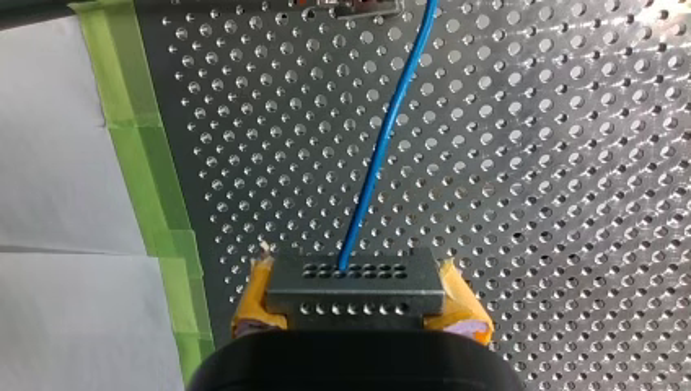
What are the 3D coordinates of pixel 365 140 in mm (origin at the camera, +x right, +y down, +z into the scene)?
(14, -53, 376)

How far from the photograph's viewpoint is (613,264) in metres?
0.376

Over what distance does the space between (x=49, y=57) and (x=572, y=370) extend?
1.656ft

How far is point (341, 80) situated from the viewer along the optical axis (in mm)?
363

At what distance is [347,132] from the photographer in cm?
37.6

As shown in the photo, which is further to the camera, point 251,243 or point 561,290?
point 251,243

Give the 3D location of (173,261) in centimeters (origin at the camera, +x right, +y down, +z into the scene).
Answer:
(-15.9, 4.8, 44.9)

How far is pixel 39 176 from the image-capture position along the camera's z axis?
445 mm

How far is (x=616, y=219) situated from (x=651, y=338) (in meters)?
0.107

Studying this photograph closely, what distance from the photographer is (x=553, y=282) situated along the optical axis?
0.390 meters

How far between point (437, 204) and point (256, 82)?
0.553ft

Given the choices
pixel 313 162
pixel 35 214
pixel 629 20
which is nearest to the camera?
pixel 629 20

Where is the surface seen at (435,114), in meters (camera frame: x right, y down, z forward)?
(0.065, -0.069, 0.360)

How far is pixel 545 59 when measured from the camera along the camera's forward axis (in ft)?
1.095

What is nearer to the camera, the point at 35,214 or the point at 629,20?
the point at 629,20

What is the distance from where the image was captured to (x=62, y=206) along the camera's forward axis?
45.2cm

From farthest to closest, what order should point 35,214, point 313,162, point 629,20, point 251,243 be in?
point 35,214 > point 251,243 > point 313,162 > point 629,20

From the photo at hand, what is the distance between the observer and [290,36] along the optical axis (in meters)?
0.359

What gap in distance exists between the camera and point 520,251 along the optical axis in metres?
0.386

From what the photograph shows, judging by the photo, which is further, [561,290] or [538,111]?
[561,290]

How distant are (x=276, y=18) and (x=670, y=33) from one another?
0.864 feet

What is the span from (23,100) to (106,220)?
0.400ft

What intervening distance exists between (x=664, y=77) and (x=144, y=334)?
49.3 centimetres
